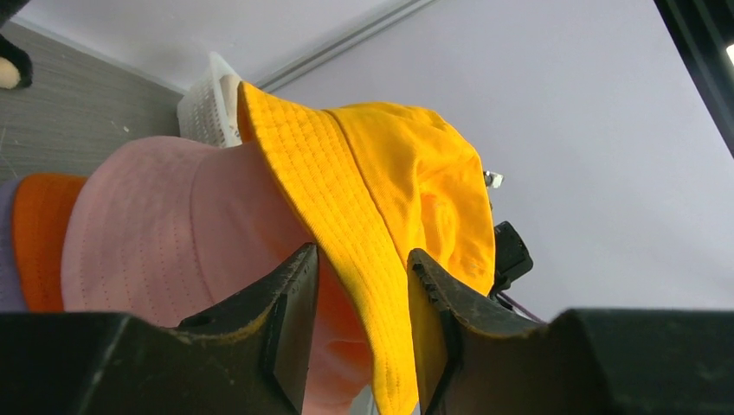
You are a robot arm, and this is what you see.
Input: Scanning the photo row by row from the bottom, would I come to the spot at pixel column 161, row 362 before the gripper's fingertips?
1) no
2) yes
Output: 2) yes
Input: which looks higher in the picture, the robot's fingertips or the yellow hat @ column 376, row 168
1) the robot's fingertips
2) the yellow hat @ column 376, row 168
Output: 2) the yellow hat @ column 376, row 168
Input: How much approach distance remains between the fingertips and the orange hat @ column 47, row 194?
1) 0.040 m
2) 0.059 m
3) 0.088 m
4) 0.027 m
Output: 1) 0.040 m
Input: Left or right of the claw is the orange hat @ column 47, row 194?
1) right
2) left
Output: 2) left
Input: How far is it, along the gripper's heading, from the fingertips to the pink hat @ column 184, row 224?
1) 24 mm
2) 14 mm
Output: 1) 24 mm
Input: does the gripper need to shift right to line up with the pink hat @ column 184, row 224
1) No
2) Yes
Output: 1) No
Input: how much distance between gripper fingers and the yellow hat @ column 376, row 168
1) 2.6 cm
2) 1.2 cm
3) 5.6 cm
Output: 3) 5.6 cm
